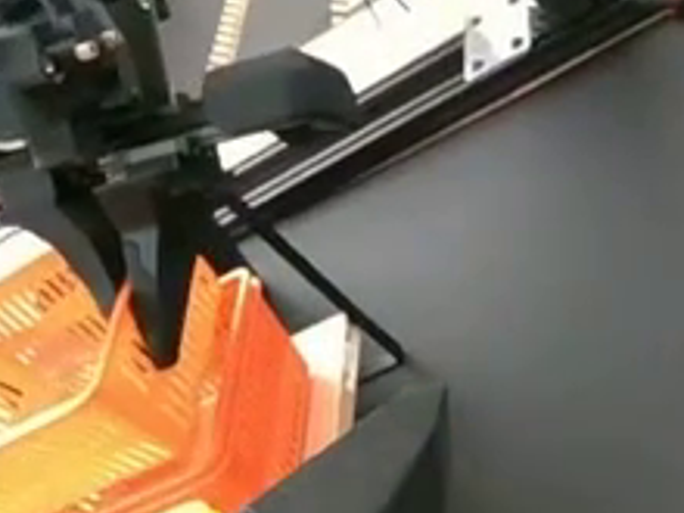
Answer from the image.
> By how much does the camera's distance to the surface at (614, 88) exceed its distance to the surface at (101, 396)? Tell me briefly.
Something like 186 mm.
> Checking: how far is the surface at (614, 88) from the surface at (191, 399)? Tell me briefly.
Roughly 308 mm in a straight line.
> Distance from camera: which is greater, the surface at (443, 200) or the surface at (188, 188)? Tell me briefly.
Probably the surface at (443, 200).
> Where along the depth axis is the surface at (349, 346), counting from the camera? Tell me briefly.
530 mm.
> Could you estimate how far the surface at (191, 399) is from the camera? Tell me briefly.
Estimated at 430 mm.
